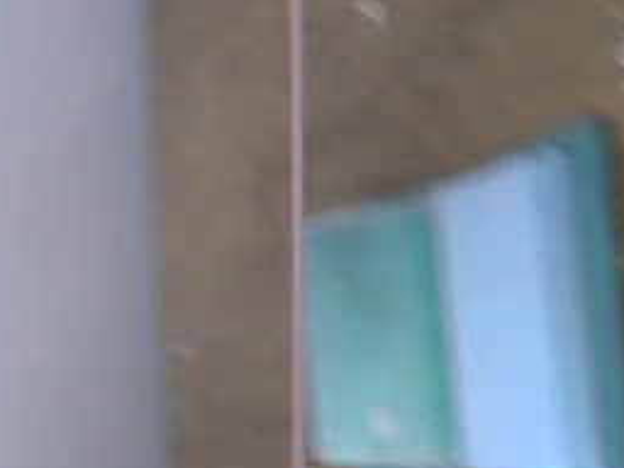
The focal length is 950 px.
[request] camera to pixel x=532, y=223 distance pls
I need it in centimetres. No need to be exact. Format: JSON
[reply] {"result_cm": 29}
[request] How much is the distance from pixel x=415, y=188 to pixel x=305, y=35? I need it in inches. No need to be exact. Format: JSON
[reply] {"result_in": 5}
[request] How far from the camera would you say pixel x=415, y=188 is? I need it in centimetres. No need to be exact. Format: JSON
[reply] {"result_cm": 37}
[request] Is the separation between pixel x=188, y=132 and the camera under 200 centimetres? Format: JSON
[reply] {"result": true}
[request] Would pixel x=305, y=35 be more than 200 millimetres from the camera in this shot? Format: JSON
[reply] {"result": true}
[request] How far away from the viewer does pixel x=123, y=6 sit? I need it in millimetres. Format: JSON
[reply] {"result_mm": 805}
